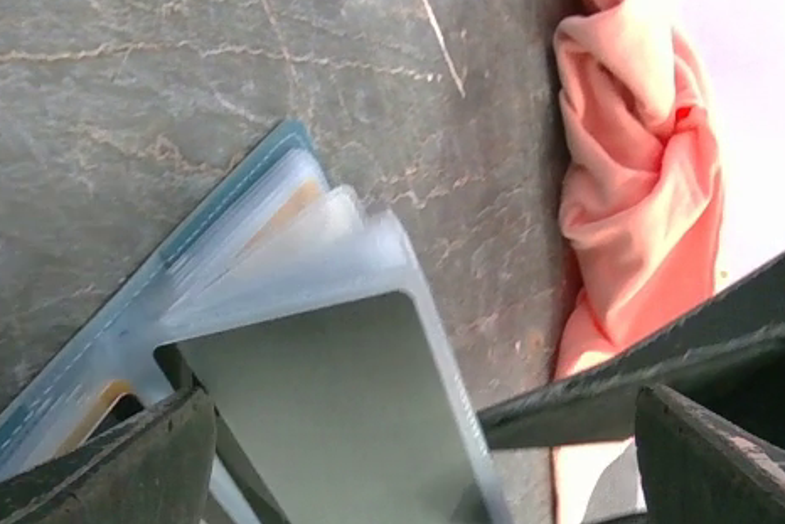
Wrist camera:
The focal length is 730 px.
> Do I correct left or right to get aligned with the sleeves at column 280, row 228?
left
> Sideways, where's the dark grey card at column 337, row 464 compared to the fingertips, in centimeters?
1.9 cm to the left
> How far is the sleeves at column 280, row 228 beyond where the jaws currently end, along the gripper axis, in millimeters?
approximately 40 mm
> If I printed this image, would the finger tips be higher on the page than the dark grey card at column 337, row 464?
yes
